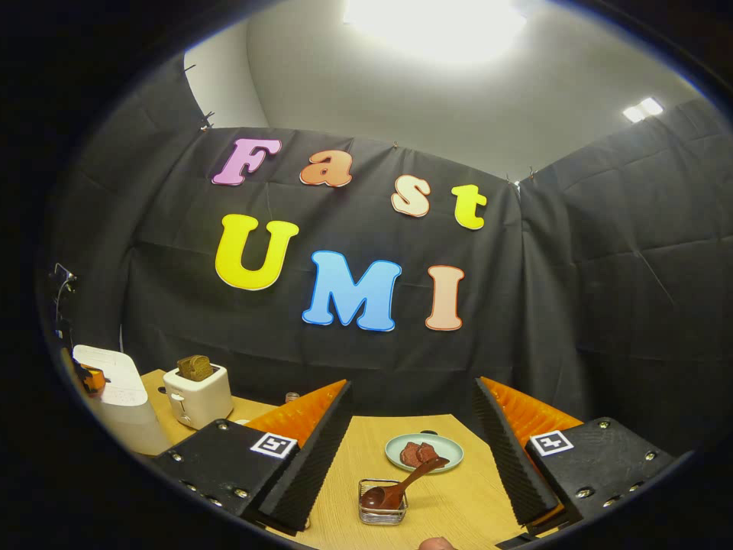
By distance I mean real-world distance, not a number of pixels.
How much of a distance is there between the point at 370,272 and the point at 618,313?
3.131ft

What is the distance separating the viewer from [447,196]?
3.628ft

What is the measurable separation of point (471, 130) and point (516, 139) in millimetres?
513

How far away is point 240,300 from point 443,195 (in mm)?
1044

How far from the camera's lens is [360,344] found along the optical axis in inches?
34.97

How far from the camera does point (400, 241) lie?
1.010 metres

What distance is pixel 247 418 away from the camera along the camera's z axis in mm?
547

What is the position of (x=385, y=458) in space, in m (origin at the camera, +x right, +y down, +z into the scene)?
(0.018, 0.520, 0.453)

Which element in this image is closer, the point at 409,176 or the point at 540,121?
the point at 409,176

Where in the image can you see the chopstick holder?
[382, 512]

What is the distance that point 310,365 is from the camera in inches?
33.38

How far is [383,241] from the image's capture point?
1.003 m

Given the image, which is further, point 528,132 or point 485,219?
point 528,132

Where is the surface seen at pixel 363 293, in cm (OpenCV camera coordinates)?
(-1.1, 8.0, 94.0)

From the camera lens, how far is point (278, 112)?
2.215m

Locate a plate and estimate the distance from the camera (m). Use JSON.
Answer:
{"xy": [395, 451], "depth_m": 0.479}

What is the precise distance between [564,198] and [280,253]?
1328mm

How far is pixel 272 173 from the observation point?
0.977m

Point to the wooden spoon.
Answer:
(403, 485)

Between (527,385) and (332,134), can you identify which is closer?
(527,385)
